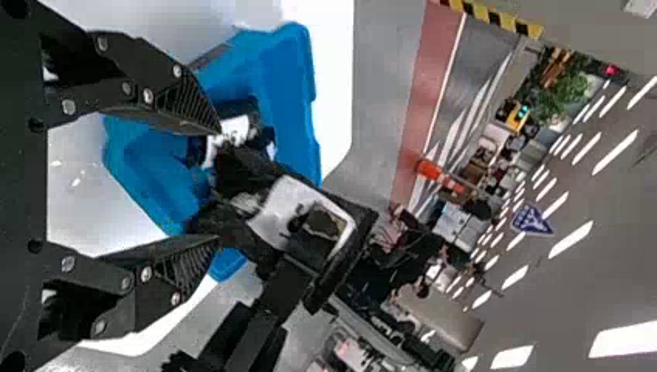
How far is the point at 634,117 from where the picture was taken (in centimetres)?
599.9

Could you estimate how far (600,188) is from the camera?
5328 millimetres

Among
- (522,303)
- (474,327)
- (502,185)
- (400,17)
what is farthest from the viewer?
(502,185)

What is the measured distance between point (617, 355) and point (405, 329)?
2.024 m

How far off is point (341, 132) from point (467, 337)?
6798 millimetres

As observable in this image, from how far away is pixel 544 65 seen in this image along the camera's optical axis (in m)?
8.790

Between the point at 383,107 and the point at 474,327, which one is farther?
the point at 474,327

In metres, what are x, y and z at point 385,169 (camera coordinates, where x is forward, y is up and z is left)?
(3.984, 0.179, -0.665)

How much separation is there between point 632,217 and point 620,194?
0.781 m

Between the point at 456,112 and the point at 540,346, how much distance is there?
3357 millimetres

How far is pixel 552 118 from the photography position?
9.426 m

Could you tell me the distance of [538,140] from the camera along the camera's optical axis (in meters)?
9.703

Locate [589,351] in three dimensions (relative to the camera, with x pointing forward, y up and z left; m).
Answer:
(3.219, -1.615, -2.526)

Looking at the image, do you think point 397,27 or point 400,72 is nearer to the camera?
point 397,27

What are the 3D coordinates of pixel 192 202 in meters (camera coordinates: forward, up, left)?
(0.453, -0.024, 0.184)

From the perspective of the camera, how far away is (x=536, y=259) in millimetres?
5834

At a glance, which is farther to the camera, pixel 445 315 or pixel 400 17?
pixel 445 315

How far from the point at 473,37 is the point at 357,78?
2.326 meters

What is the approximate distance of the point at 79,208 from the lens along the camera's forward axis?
13.38 inches

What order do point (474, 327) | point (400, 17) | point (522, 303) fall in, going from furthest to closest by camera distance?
point (474, 327), point (522, 303), point (400, 17)

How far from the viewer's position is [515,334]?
4.784 metres

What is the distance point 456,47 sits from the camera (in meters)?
3.499

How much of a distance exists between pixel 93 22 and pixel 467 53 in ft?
14.124
